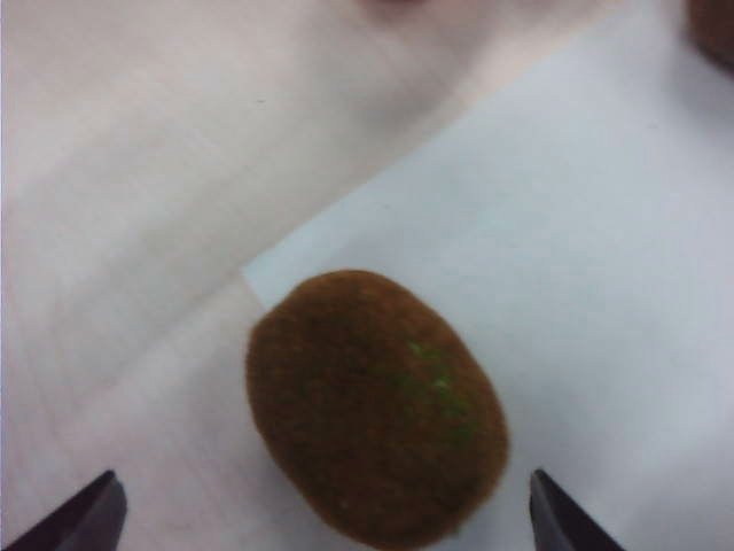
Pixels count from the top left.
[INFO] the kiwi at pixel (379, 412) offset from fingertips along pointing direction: 0.018 metres.
